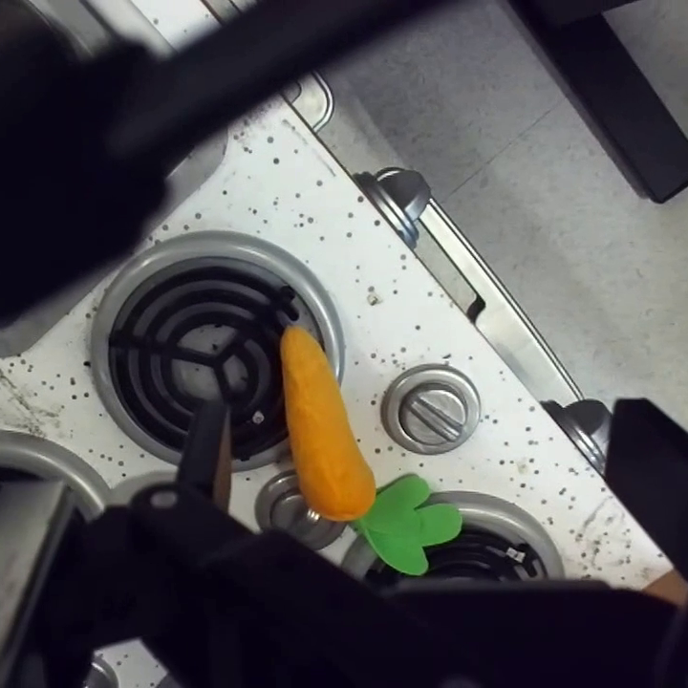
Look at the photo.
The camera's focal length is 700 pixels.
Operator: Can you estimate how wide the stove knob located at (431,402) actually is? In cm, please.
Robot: 5 centimeters
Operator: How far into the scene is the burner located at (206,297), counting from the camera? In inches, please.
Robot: 14 inches
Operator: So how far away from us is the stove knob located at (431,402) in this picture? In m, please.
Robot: 0.38 meters
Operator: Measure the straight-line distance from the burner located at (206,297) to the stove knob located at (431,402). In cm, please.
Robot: 13 centimeters
